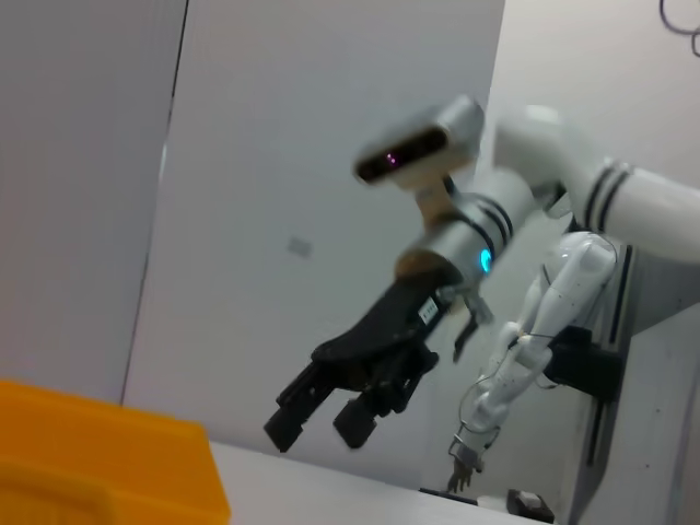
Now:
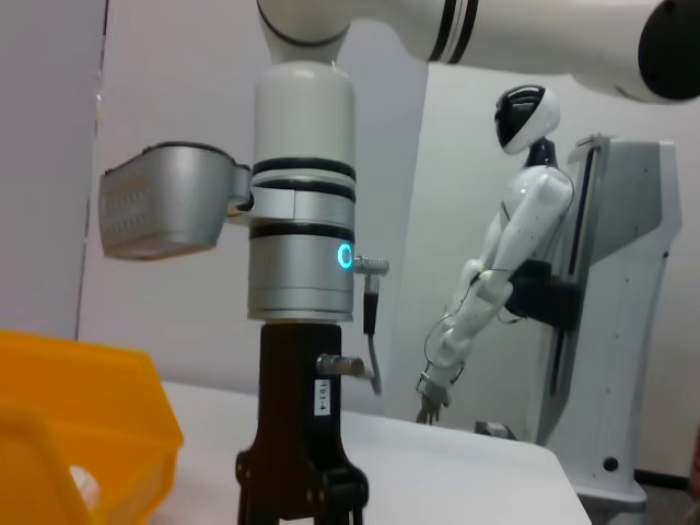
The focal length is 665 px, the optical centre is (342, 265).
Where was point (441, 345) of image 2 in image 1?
[476, 408]
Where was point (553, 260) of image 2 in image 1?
[594, 328]
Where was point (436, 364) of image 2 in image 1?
[471, 428]
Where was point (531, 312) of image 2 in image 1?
[569, 380]
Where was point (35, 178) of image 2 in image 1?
[100, 240]
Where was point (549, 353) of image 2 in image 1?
[587, 424]
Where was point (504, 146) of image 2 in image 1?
[547, 210]
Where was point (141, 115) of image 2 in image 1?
[202, 181]
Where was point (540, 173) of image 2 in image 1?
[583, 239]
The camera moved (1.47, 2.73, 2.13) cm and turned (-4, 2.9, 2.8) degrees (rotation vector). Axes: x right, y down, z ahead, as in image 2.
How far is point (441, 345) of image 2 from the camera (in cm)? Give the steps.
Match in image 1: (476, 408)
Lens distortion: small
Corrected for the turn = (476, 408) rotated by (4, -2.9, -2.8) degrees = (445, 353)
Disparity in y = 353 − 345 = 8 px, too small to triangulate
Depth ≈ 199.2 cm
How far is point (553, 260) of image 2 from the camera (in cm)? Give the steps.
Match in image 1: (594, 328)
Lens distortion: small
Corrected for the turn = (594, 328) rotated by (4, -2.9, -2.8) degrees = (557, 269)
Disparity in y = 269 − 260 = 9 px, too small to triangulate
Depth ≈ 210.0 cm
